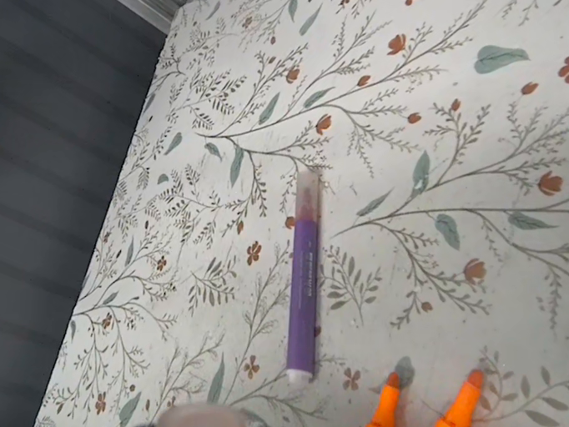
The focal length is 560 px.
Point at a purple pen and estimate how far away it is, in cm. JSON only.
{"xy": [309, 183], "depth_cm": 39.4}
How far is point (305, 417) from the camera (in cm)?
32.5
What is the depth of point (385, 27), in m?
0.416
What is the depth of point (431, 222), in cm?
31.4
